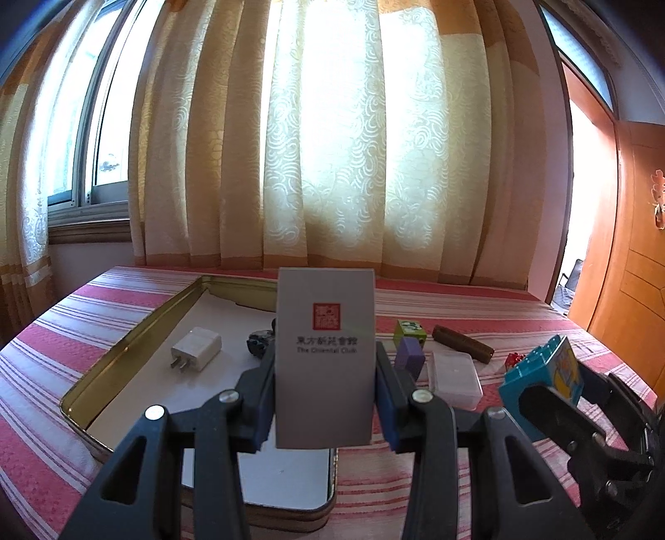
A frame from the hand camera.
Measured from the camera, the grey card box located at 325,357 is 95mm away.
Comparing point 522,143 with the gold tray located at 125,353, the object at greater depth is point 522,143.
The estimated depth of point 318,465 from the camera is 145mm.
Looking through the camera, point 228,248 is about 492mm away.
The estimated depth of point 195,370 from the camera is 220mm.
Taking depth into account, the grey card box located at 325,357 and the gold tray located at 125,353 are 205mm apart.
